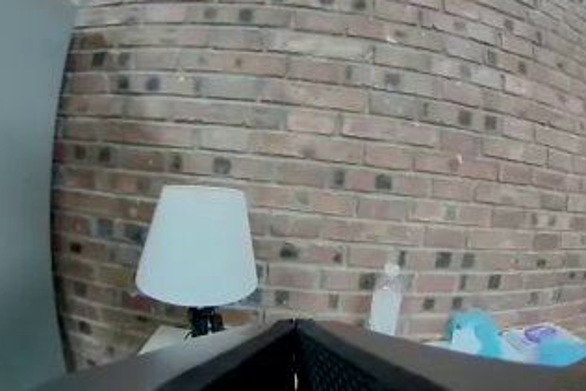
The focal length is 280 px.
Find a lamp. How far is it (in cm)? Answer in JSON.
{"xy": [197, 264], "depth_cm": 40.7}
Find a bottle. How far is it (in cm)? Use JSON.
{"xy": [390, 288], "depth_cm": 58.1}
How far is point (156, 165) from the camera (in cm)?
59.6
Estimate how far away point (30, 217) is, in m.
0.46
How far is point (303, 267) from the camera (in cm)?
62.1
